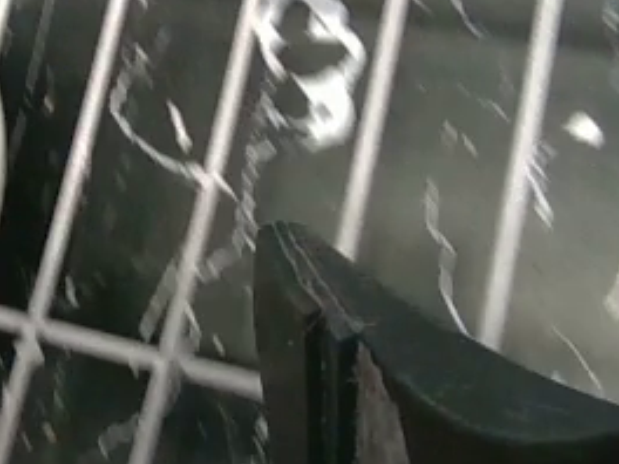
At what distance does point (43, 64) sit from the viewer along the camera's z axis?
8.85 inches

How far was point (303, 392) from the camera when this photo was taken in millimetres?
118

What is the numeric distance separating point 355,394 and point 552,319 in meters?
0.12

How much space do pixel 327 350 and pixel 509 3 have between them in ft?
0.44

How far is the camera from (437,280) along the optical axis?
0.21 m

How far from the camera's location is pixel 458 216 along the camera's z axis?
0.690ft

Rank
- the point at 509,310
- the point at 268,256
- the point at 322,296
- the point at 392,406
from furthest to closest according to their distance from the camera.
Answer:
the point at 509,310 > the point at 268,256 > the point at 322,296 > the point at 392,406

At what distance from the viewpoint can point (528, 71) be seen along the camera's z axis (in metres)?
0.21

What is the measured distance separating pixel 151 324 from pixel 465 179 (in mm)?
78

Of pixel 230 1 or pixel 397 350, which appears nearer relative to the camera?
pixel 397 350

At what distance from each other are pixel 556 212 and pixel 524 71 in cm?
3.2

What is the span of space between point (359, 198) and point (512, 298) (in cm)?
3.8

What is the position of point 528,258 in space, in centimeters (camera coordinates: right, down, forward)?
(4.6, 0.5, 20.8)

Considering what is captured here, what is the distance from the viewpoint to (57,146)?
222 millimetres

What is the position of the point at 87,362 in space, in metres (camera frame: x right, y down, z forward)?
(-0.052, 0.031, 0.216)

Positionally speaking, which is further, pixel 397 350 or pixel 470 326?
pixel 470 326

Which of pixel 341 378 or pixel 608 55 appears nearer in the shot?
pixel 341 378

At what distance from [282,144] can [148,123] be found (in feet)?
0.11

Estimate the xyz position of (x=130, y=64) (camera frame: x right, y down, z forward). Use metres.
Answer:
(-0.044, -0.041, 0.222)

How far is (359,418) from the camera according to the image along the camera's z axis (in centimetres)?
9.4

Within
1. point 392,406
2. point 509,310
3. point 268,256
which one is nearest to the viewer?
point 392,406

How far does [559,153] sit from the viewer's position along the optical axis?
0.688ft

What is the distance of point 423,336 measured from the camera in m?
0.10
